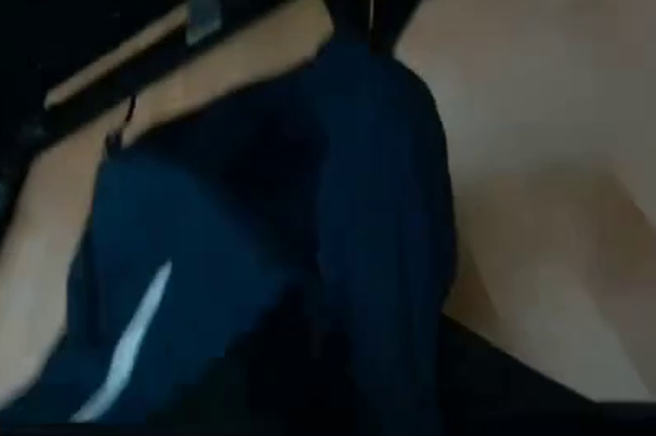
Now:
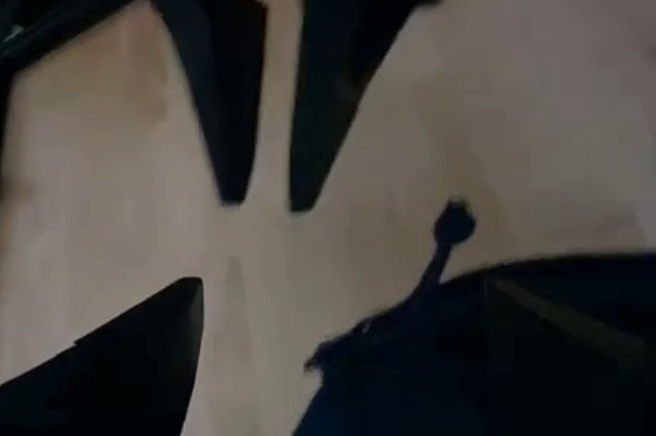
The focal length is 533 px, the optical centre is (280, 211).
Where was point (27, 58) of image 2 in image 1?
[42, 154]
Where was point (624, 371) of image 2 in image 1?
on the gripper
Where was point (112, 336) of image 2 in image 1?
on the gripper
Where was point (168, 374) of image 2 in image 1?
on the gripper
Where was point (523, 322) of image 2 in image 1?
on the gripper
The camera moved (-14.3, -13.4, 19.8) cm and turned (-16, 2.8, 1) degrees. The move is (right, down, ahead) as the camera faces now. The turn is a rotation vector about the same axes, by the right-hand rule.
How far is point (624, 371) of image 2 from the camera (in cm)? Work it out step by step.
In image 1: it moves with the camera, so can't triangulate
Depth ≈ 6.5 cm
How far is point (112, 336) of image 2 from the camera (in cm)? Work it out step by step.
In image 1: it moves with the camera, so can't triangulate
Depth ≈ 7.6 cm
